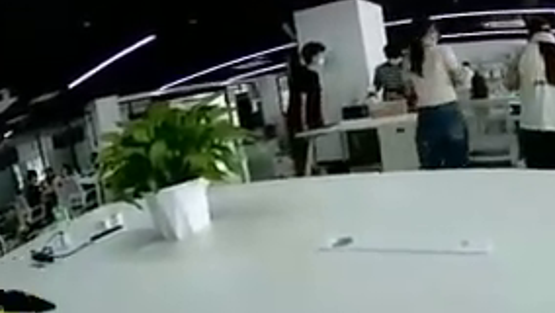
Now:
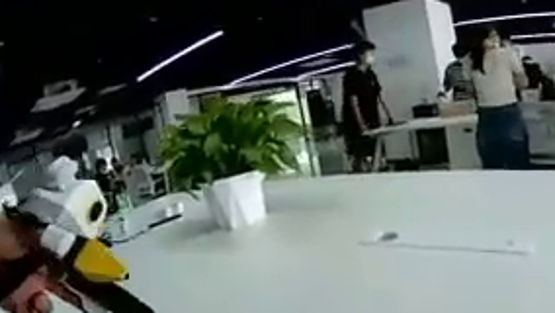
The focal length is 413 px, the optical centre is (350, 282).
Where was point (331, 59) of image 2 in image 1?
[262, 61]
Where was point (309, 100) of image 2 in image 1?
[238, 104]
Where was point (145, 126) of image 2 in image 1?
[76, 135]
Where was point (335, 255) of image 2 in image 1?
[291, 262]
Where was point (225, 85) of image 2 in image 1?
[155, 90]
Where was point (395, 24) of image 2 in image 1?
[326, 26]
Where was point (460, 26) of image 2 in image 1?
[390, 26]
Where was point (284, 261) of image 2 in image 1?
[239, 270]
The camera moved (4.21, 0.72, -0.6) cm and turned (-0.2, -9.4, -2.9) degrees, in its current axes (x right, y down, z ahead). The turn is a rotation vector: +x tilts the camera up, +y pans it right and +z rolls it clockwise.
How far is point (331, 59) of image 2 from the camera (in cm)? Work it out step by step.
Match in image 1: (262, 61)
Lens distortion: too large to triangulate
Depth by eye ≈ 549.5 cm
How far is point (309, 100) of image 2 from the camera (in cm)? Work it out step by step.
Match in image 1: (238, 104)
Lens distortion: too large to triangulate
Depth by eye ≈ 579.7 cm
